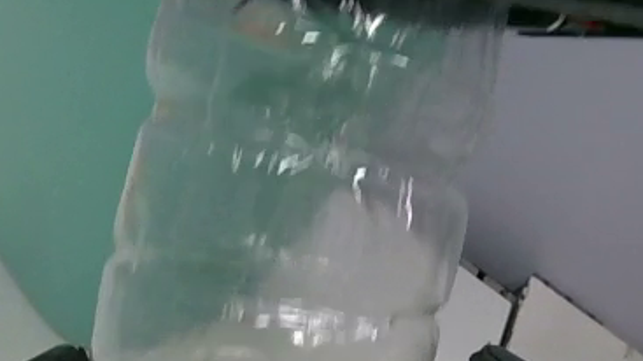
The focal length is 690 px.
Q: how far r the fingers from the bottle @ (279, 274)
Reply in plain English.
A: 43 millimetres away.
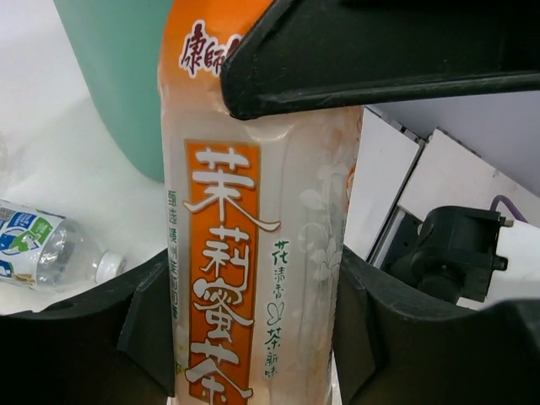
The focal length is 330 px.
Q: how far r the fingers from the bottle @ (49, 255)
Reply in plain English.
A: 225 millimetres away.
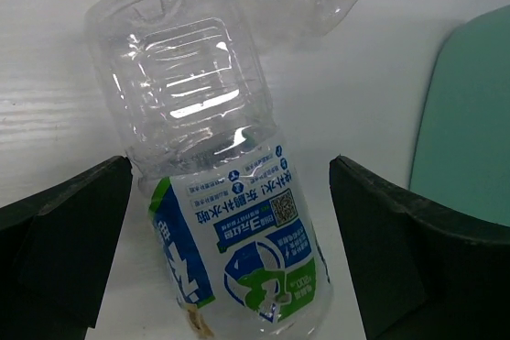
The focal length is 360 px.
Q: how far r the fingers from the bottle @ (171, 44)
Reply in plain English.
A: 68 millimetres away.
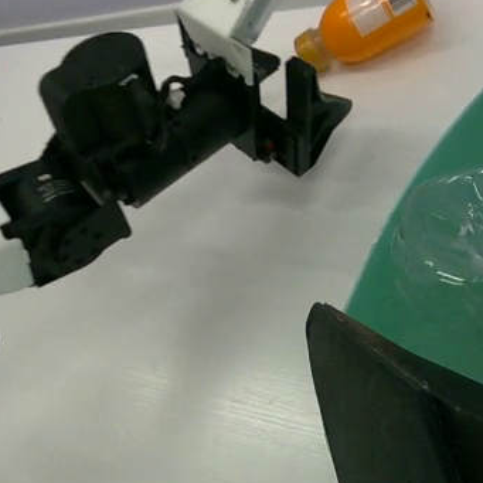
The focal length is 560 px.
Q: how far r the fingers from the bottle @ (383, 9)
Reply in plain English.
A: 434 millimetres away.
